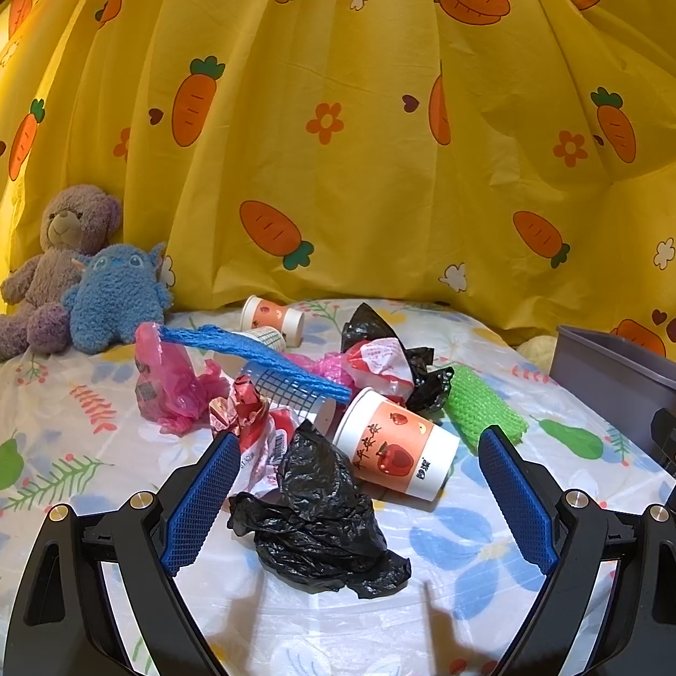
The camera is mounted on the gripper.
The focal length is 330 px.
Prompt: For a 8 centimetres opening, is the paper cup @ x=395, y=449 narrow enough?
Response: yes

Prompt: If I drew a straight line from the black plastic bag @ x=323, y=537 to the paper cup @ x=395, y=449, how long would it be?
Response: 8.0 centimetres

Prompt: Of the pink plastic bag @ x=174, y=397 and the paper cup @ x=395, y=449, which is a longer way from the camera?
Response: the pink plastic bag

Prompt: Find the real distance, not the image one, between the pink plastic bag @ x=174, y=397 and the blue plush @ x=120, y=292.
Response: 28.6 centimetres

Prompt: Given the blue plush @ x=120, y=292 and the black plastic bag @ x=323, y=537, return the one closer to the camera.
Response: the black plastic bag

